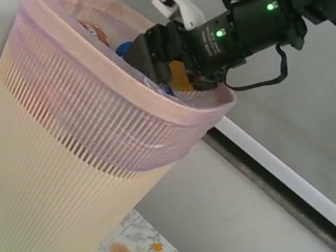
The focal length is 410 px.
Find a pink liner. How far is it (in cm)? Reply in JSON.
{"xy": [124, 98], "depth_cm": 35.3}
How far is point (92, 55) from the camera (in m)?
0.35
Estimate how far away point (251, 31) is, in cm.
40.7
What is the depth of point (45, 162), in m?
0.41
